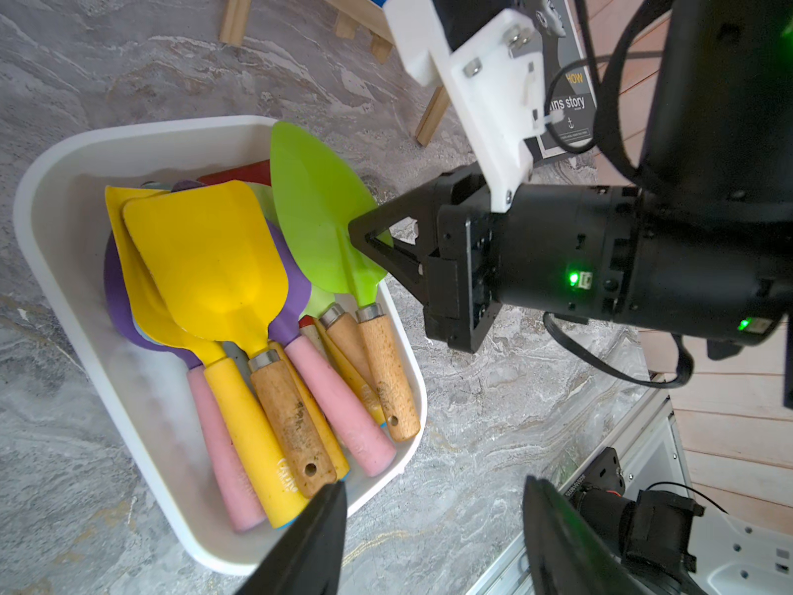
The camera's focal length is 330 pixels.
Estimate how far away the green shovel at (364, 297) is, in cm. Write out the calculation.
True size ≈ 19.6 cm
Opposite edges: (288, 123), (419, 423)
Apparent size = √((419 - 288)² + (423 - 123)²) = 327 px
Distance = focal length · true size / apparent size = 330 · 19.6 / 327 = 19.8 cm
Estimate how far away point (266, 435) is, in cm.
20.3
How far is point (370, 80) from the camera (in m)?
0.33
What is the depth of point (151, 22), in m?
0.24
